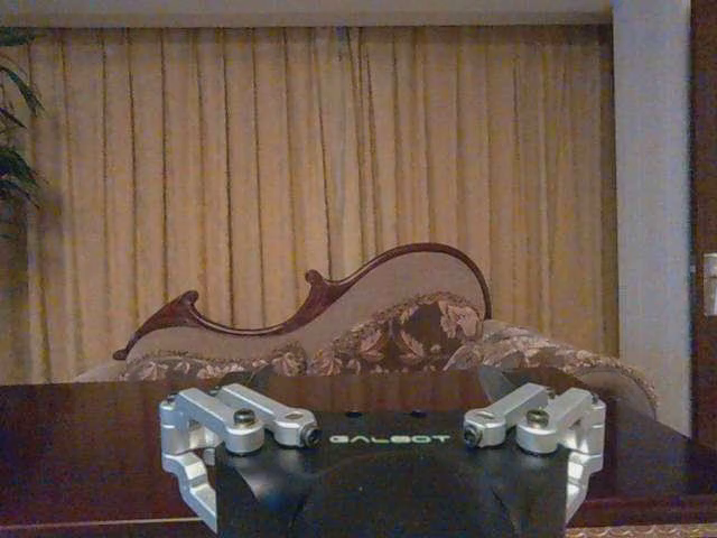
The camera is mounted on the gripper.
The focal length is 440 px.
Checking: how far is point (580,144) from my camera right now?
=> 2.59 metres
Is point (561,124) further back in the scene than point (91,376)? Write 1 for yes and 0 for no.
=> 1
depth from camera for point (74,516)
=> 0.40 metres
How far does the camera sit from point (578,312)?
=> 2.61 metres
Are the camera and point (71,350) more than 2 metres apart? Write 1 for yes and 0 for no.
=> 1
